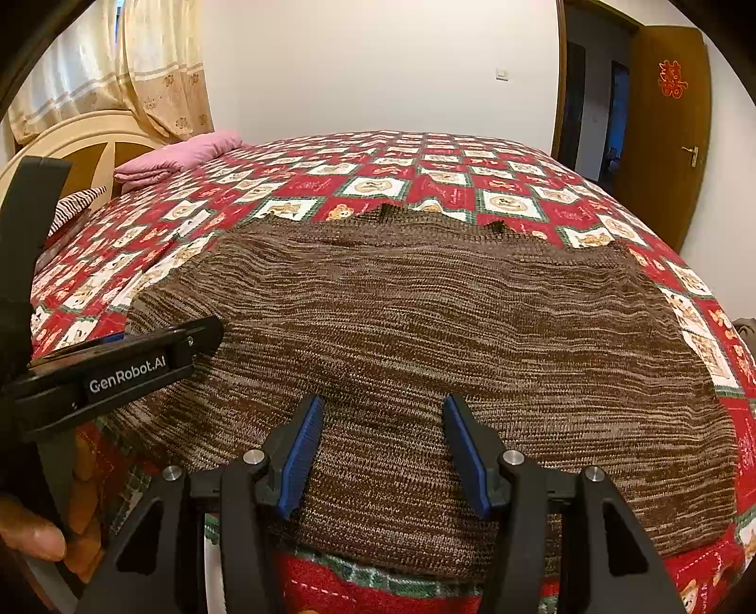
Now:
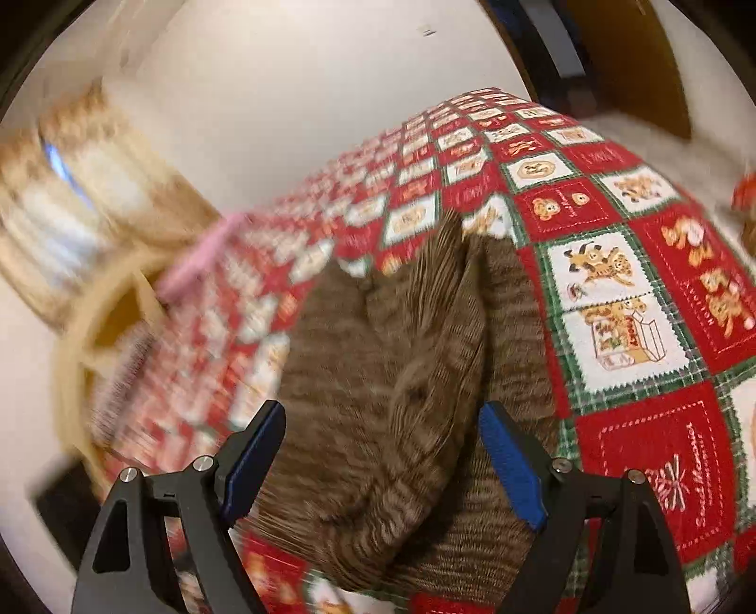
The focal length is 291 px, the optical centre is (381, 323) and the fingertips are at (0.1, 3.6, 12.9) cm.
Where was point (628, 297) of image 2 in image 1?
[707, 337]
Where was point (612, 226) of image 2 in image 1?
[682, 293]
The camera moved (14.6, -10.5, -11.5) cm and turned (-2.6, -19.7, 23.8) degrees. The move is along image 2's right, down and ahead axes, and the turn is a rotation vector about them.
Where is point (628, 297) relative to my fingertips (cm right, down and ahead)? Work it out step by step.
Match in image 1: (707, 337)
Lens distortion: too large to triangulate
Depth by eye ≈ 14.3 cm
Right of the camera ≈ 16.7 cm
Down from the camera ≈ -1.8 cm
From the fingertips = (right, down, depth) - fingertips = (16.7, -1.8, 14.3) - (0.1, 3.6, 12.9) = (16.6, -5.4, 1.4) cm
Would closing now pinch that exact spot? no
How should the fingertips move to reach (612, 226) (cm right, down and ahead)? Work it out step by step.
Match in image 1: (682, 293)
Lens distortion: too large to triangulate
Depth by eye ≈ 18.0 cm
Right of the camera ≈ 19.7 cm
Down from the camera ≈ -8.3 cm
From the fingertips = (right, down, depth) - fingertips = (19.7, -8.3, 18.0) - (0.1, 3.6, 12.9) = (19.6, -11.9, 5.1) cm
Would closing now pinch that exact spot? no
